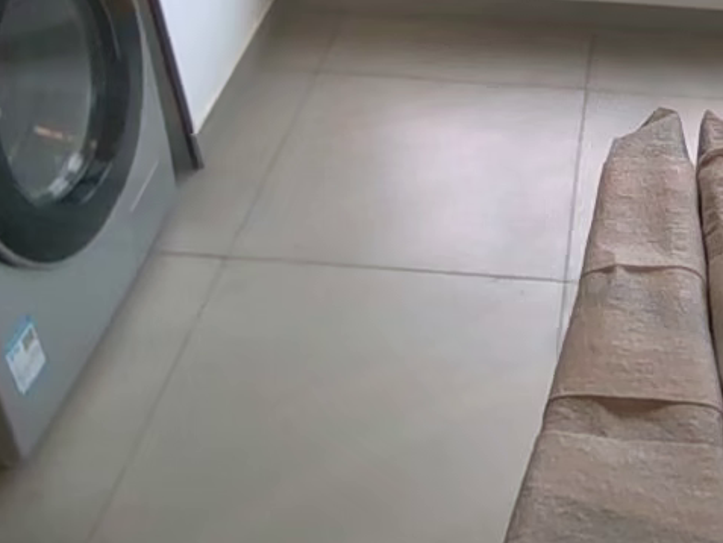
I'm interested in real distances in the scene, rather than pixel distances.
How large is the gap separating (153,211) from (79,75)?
0.336m

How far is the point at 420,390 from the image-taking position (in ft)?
5.144

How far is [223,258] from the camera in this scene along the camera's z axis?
181.4cm

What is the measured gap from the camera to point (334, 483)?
1481mm

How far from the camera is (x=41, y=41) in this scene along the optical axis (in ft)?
4.704

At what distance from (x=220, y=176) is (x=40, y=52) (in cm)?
57.1

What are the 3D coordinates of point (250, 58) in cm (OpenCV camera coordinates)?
(-21.7, -44.8, 220.1)

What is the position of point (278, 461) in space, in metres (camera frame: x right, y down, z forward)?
(-0.105, 0.275, 1.521)

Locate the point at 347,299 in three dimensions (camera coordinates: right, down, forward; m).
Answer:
(-0.010, 0.049, 1.716)

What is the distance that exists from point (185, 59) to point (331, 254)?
1.490 ft

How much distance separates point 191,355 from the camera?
1.680 meters

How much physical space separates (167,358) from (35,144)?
41.0cm

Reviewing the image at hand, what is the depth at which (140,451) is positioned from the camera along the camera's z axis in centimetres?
157.1

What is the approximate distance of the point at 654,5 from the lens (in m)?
2.180

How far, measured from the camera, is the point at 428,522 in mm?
1414

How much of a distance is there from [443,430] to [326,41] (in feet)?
3.431

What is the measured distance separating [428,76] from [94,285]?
2.742 ft

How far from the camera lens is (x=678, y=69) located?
2057mm
